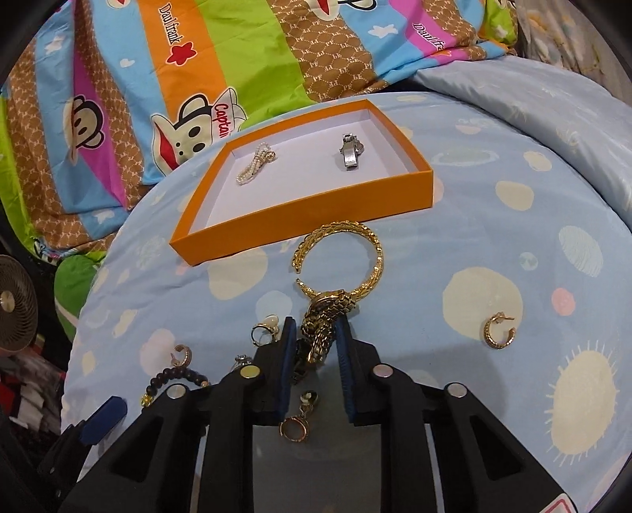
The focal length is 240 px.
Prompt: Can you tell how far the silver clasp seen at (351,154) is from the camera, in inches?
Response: about 8.3 in

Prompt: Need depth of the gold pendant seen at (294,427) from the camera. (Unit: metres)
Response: about 0.101 m

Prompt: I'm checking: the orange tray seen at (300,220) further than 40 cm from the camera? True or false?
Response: false

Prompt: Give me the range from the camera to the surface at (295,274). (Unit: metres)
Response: about 0.158 m

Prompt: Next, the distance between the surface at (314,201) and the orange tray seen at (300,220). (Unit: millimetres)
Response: about 19 mm

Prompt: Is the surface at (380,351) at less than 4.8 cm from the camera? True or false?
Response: false

